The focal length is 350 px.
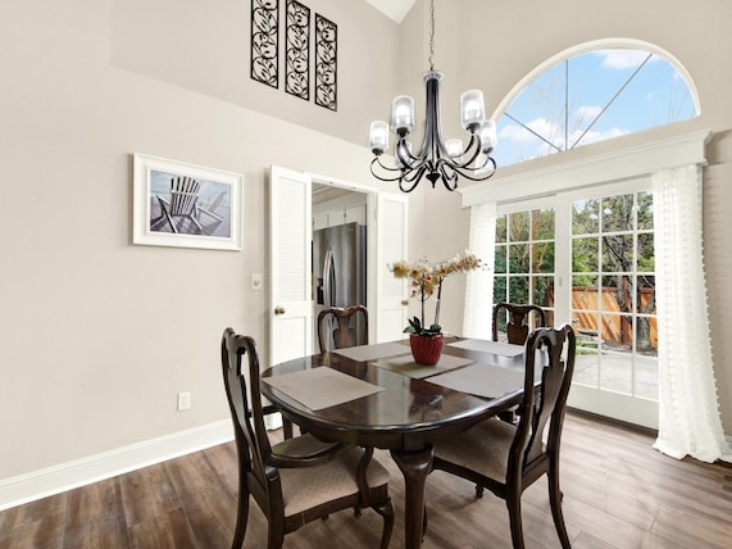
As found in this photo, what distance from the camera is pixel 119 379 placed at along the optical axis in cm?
225

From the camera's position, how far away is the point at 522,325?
8.16 feet

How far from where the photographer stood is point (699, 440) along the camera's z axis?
7.37 feet

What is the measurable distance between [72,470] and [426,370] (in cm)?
217

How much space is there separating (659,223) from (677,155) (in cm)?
47

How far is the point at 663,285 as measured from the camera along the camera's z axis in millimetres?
2430

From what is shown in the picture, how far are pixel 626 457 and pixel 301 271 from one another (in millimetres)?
2723

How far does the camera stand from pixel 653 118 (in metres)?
2.67

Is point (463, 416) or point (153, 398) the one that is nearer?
point (463, 416)

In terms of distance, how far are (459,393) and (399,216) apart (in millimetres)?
2696

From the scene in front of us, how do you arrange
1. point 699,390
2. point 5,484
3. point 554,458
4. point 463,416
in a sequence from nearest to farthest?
point 463,416 → point 554,458 → point 5,484 → point 699,390

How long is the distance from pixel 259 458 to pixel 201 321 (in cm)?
166

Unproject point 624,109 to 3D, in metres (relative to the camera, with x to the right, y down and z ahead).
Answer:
(2.16, -1.37, 2.82)

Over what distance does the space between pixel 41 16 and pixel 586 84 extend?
3.99 m

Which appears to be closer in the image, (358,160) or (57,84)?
(57,84)

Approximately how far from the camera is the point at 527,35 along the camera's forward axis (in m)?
3.38

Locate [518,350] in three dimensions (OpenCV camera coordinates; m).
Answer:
(0.95, 0.47, 2.12)

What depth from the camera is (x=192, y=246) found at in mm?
2509

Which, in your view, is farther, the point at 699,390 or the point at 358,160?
the point at 358,160

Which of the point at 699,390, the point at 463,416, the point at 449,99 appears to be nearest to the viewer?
the point at 463,416

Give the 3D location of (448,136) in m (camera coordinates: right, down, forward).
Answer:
(0.97, -1.61, 4.02)

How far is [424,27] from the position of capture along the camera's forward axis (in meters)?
3.80

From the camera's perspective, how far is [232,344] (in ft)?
4.02
